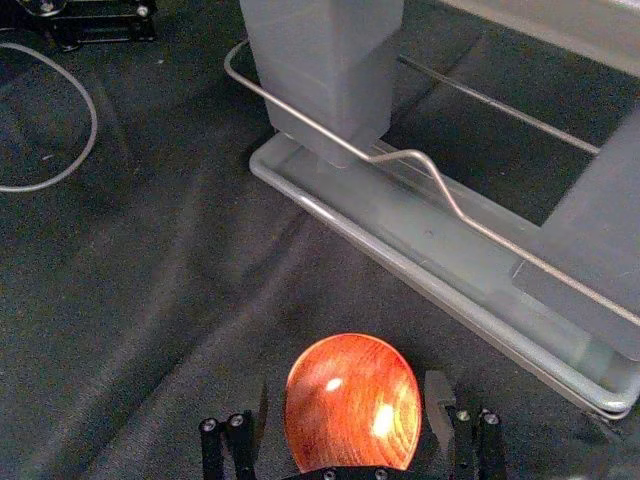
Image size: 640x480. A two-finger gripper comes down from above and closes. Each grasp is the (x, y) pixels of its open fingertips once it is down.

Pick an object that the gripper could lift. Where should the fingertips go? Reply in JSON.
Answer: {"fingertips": [[478, 136], [522, 126]]}

